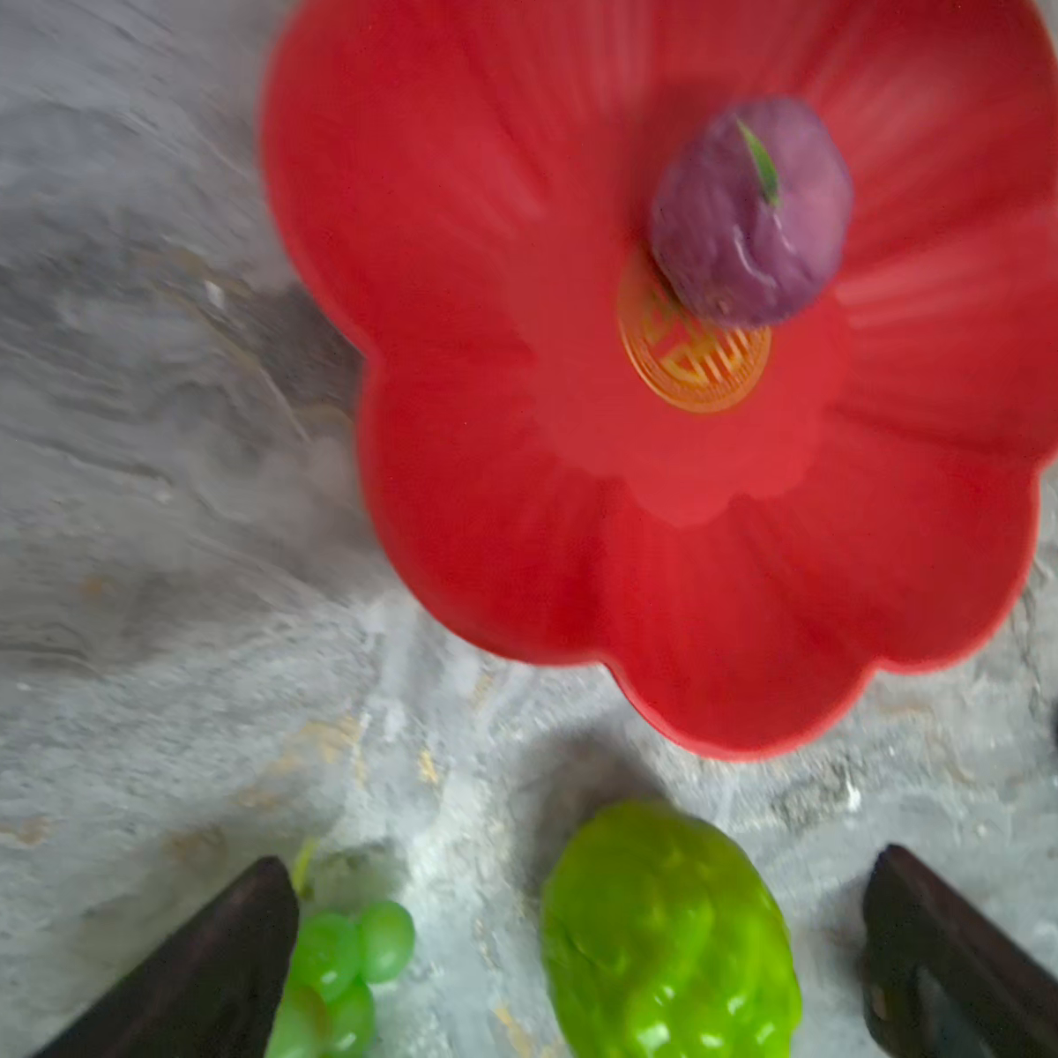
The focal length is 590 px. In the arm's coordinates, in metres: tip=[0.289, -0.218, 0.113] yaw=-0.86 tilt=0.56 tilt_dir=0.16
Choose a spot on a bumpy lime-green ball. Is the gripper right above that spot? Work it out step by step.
Bumpy lime-green ball: at (665, 923)
Where the gripper would land: (474, 717)
Offset right in the picture ~ 0.040 m
Offset up in the picture ~ -0.040 m
Picture right, in the arm's axes = (cos(yaw), sin(yaw)) = (cos(-0.86), sin(-0.86)) = (0.652, -0.758)
Picture up, in the arm's axes = (-sin(yaw), cos(yaw)) = (0.758, 0.652)
Move = offset right * picture right + offset up * picture up = 0.040 * (0.652, -0.758) + (-0.040) * (0.758, 0.652) = (-0.004, -0.056) m
Target = tip + move = (0.289, -0.218) + (-0.004, -0.056) = (0.285, -0.274) m
Length of the move = sqrt((-0.004)**2 + (-0.056)**2) = 0.056 m
Lined up (within 0.02 m)? 0.056 >= 0.02, so no
